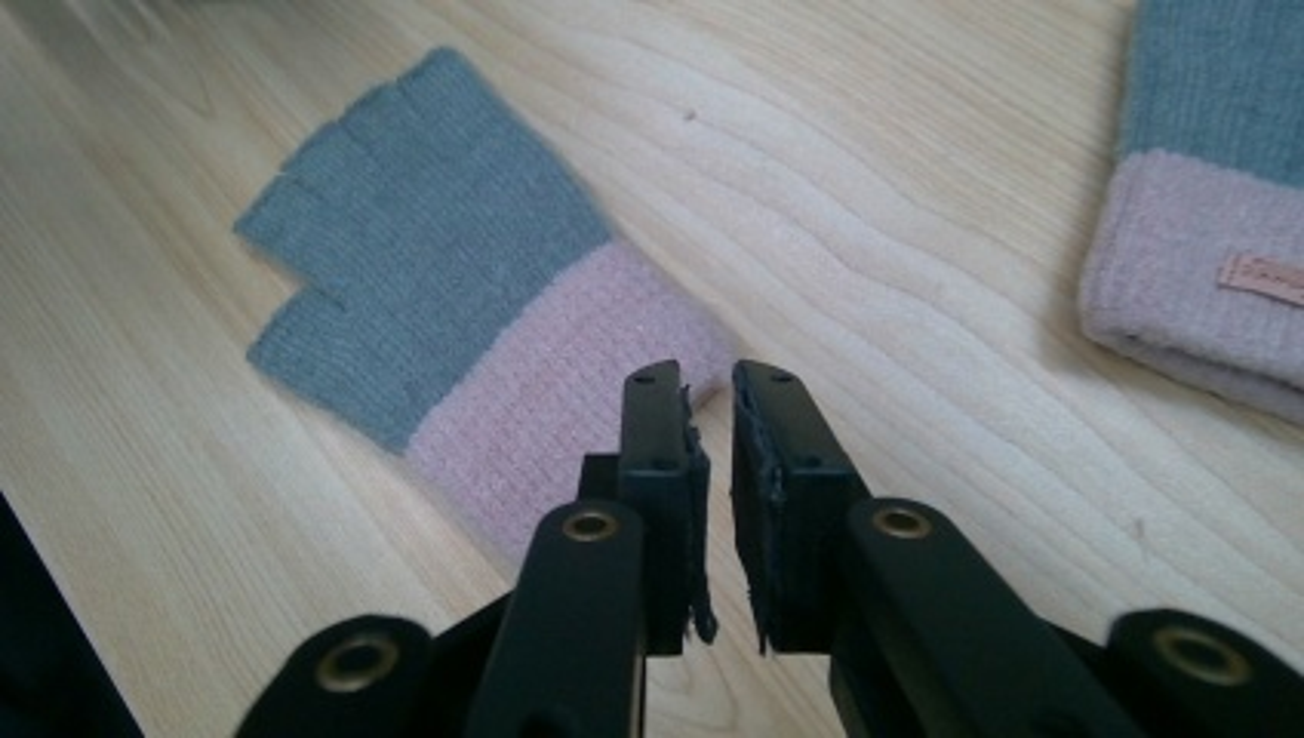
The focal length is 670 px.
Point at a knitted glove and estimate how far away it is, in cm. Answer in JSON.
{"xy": [472, 321], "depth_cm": 18.2}
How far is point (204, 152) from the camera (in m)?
0.228
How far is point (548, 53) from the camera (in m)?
0.220
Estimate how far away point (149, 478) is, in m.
0.197
